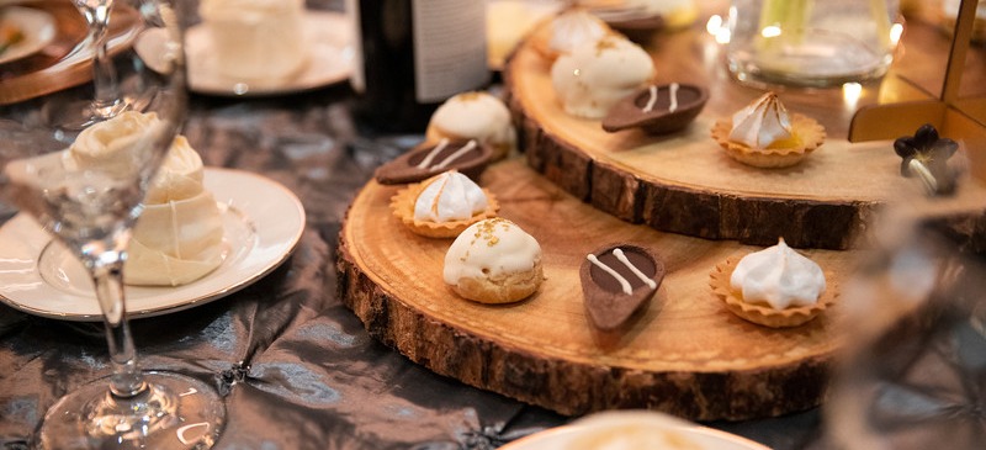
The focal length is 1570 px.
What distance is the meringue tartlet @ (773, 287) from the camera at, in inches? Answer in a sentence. It's about 25.7 inches away.
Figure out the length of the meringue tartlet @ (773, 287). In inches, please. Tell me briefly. Approximately 2.1 inches.
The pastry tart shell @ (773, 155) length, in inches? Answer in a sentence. I'd say 1.9 inches.
